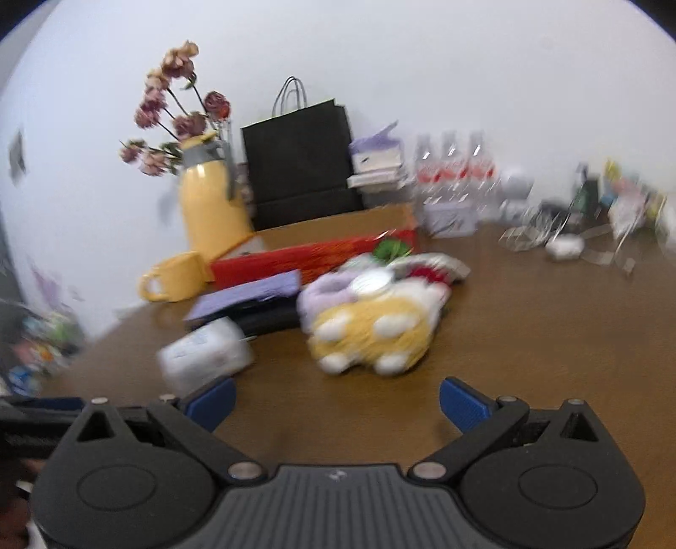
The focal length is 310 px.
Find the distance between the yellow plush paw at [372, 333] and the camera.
Close to 23.6 cm.

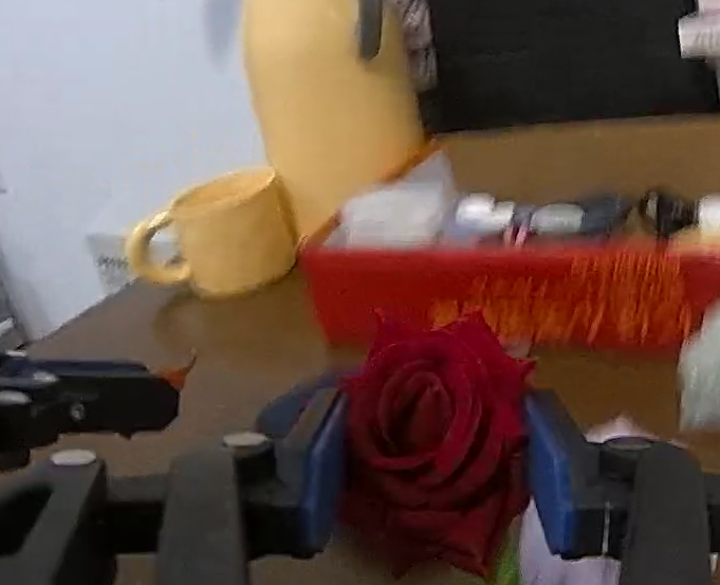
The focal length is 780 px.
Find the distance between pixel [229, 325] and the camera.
Close to 57.7 cm.

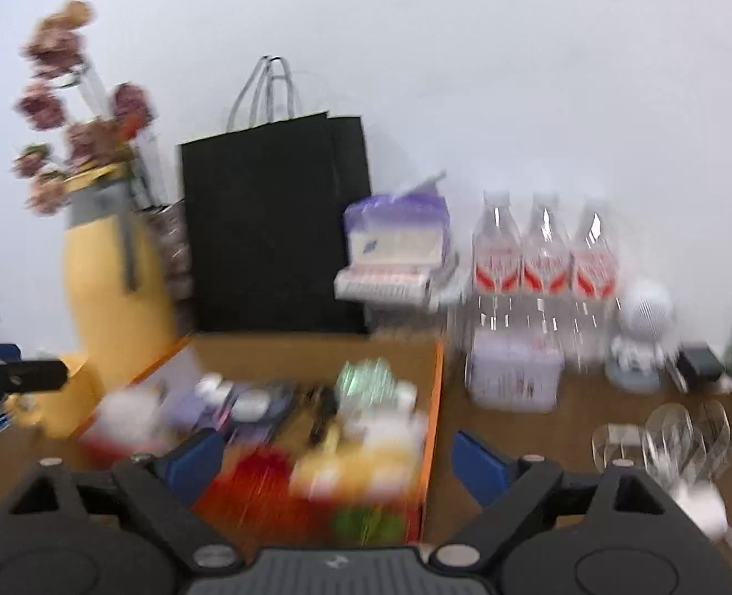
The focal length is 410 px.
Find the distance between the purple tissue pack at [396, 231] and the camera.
Close to 40.8 cm.

